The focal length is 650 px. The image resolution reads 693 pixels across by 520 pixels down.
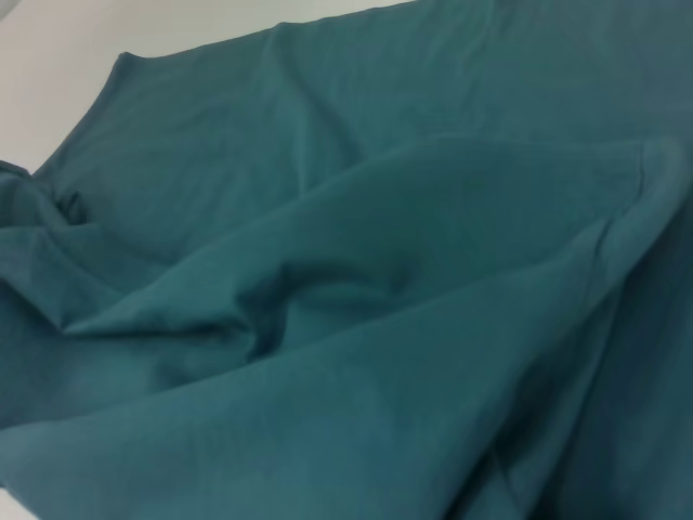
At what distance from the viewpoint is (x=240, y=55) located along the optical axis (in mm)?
562

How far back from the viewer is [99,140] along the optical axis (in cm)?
55.8

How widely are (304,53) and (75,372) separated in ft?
0.95

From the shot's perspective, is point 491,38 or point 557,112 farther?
point 491,38

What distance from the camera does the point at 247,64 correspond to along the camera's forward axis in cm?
54.5

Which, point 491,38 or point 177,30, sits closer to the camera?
point 491,38

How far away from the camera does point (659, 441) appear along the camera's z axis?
222mm

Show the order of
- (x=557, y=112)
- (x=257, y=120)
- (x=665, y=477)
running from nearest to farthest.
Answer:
(x=665, y=477), (x=557, y=112), (x=257, y=120)

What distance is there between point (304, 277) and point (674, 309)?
0.17 metres

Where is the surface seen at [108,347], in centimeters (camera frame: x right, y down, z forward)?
(-14.0, 4.9, 37.8)

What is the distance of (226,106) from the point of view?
510 mm

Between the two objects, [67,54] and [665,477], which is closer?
[665,477]

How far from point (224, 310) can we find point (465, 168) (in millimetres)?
144

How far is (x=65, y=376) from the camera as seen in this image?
37.8 centimetres

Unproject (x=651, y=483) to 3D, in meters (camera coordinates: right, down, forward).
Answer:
(0.097, 0.072, 0.215)

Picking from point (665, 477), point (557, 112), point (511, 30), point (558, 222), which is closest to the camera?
point (665, 477)

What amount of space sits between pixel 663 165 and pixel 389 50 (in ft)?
0.76

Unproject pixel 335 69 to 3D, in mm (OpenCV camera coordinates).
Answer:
(-13, -140, 479)

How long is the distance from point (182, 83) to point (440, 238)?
0.34 metres

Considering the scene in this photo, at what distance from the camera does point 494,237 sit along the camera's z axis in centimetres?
32.1

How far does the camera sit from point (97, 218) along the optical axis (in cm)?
47.3

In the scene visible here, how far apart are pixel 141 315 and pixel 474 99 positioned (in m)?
0.23

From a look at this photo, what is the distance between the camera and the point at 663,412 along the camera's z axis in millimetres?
229
